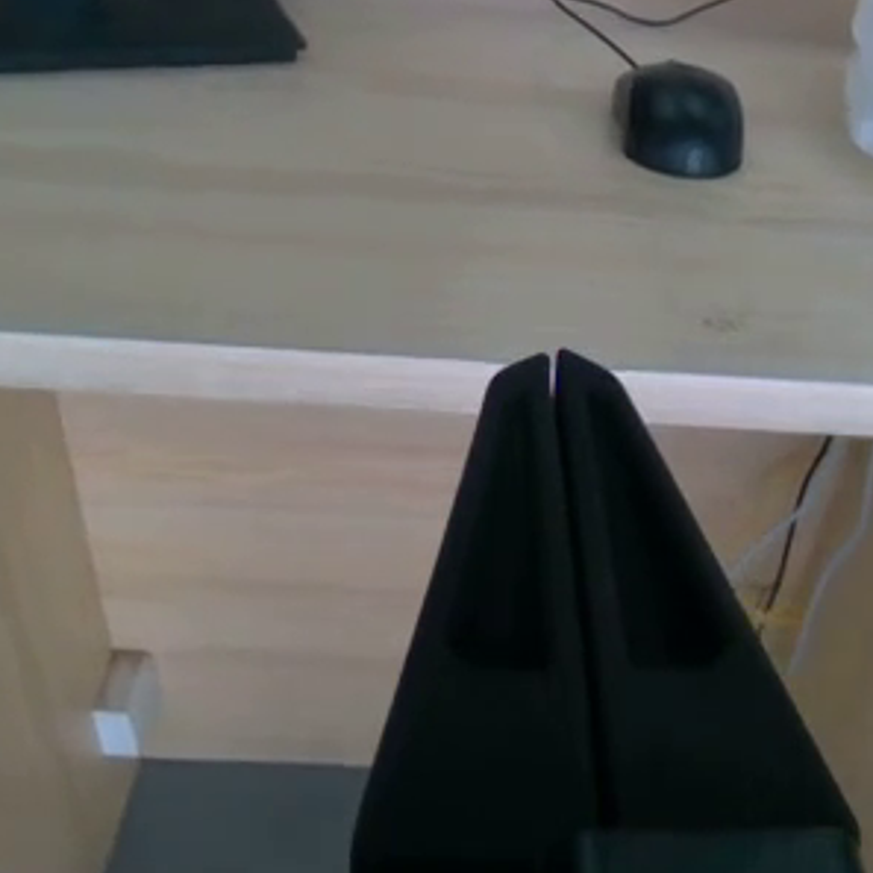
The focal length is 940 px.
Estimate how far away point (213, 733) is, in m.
1.162
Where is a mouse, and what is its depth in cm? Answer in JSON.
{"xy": [677, 101], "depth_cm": 39.8}
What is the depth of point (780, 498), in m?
0.942
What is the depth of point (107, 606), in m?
1.021
